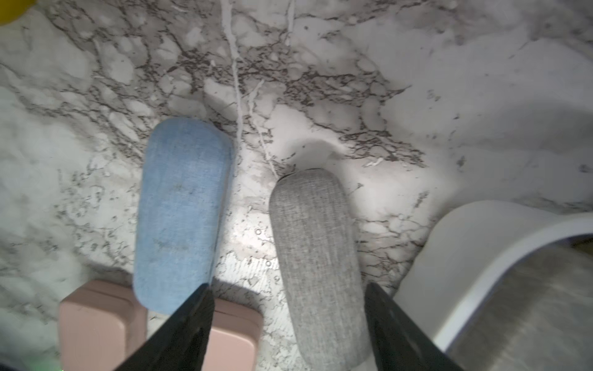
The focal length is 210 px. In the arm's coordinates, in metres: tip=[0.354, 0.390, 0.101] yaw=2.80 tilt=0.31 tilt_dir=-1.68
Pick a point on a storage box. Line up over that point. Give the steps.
Storage box: pixel (465, 244)
Going straight down, the gripper lands at: (297, 241)
Gap right in the image ≈ 0.105 m
Gap up in the image ≈ 0.010 m
Image right, in the arm's axes = (cos(yaw), sin(yaw)) = (cos(2.80), sin(2.80)) = (-0.942, 0.335)
Image up, in the arm's axes = (-sin(yaw), cos(yaw)) = (-0.335, -0.942)
Move = gap right * image right + gap up * image up = 0.105 * (-0.942, 0.335) + 0.010 * (-0.335, -0.942) = (-0.102, 0.026) m
Goal = tip + move = (0.354, 0.390) + (-0.102, 0.026) = (0.252, 0.416) m
Distance to move = sqrt((-0.102)^2 + 0.026^2) = 0.105 m
Lined up before the move (within 0.02 m)? 0.105 >= 0.02, so no
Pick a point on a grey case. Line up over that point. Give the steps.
Grey case: pixel (316, 250)
Going straight down, the gripper lands at: (297, 241)
Gap right in the image ≈ 0.014 m
Gap up in the image ≈ -0.006 m
Image right, in the arm's axes = (cos(yaw), sin(yaw)) = (cos(2.80), sin(2.80)) = (-0.942, 0.335)
Image up, in the arm's axes = (-sin(yaw), cos(yaw)) = (-0.335, -0.942)
Move = gap right * image right + gap up * image up = 0.014 * (-0.942, 0.335) + (-0.006) * (-0.335, -0.942) = (-0.011, 0.010) m
Goal = tip + move = (0.354, 0.390) + (-0.011, 0.010) = (0.343, 0.400) m
Distance to move = sqrt((-0.011)^2 + 0.010^2) = 0.015 m
Lined up before the move (within 0.02 m)? 0.015 < 0.02, so yes
